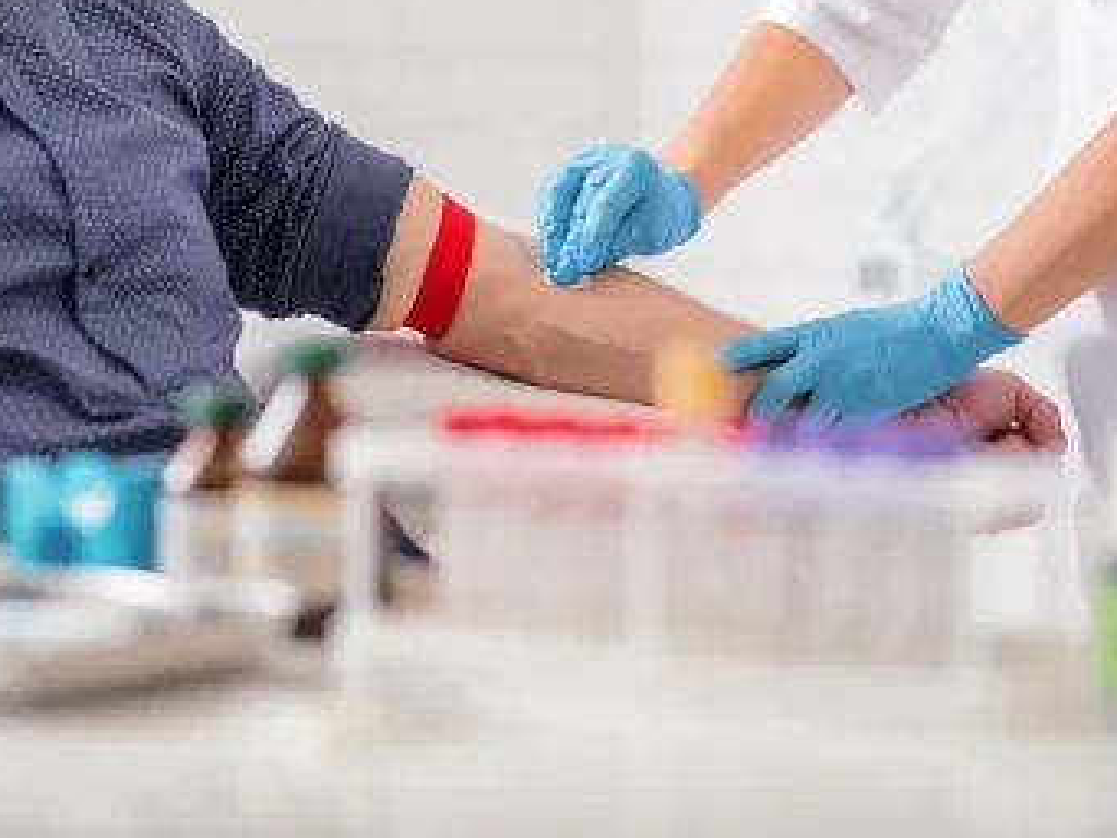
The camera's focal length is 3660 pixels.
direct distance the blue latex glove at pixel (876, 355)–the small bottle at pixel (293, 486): 0.73 m
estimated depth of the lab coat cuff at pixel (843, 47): 2.42 m
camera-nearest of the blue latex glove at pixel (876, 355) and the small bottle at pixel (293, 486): the small bottle
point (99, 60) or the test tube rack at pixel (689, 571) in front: the test tube rack at pixel (689, 571)
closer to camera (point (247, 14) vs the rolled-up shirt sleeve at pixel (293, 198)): the rolled-up shirt sleeve at pixel (293, 198)
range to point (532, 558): 1.41 m
